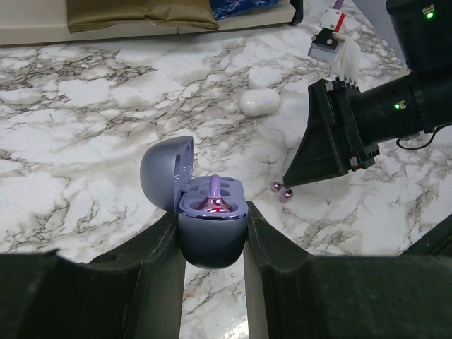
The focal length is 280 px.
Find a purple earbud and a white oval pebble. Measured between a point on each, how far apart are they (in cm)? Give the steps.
Purple earbud: at (214, 204), depth: about 12.0 cm
White oval pebble: at (261, 102), depth: about 39.1 cm
Gap in the image plane: about 12.6 cm
Depth gap = 39.1 - 12.0 = 27.1 cm
Straight-line distance = sqrt(gap in the image plane^2 + depth gap^2) = sqrt(12.6^2 + 27.1^2) = 29.9 cm
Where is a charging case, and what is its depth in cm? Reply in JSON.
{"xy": [212, 236], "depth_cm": 9.5}
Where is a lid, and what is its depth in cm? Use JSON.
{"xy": [167, 162], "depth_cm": 12.1}
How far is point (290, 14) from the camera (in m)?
0.502
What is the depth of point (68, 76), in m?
0.339
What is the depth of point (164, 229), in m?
0.102
